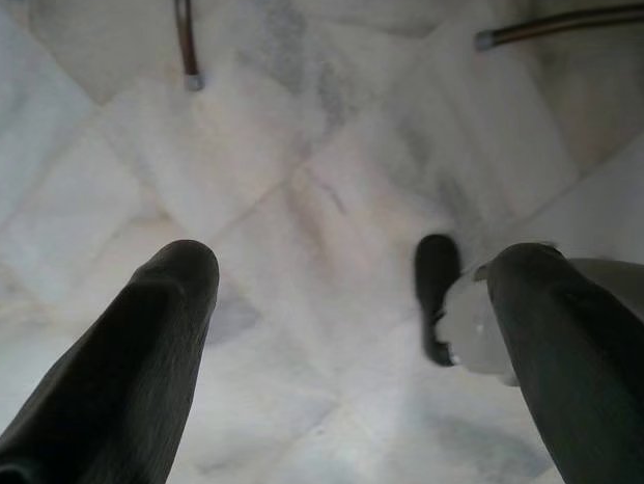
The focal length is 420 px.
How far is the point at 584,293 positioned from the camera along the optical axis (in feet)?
0.24

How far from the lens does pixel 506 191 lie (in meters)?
0.62

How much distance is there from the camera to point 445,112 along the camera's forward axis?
617 mm

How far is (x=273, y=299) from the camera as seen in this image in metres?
0.64

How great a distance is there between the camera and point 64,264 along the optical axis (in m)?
0.65

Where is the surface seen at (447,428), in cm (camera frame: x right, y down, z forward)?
(18.8, 27.9, 62.8)

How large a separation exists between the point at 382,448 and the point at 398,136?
1.530 ft

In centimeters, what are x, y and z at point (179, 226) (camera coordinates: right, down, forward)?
(-21.4, -2.3, 63.8)

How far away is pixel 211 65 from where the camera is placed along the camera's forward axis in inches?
24.78

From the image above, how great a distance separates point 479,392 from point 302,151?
44.4 cm

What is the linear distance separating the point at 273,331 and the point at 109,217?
0.30 metres

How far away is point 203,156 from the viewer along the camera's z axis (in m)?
0.63

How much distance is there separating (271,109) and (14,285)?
18.86 inches

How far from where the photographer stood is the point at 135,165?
636 mm
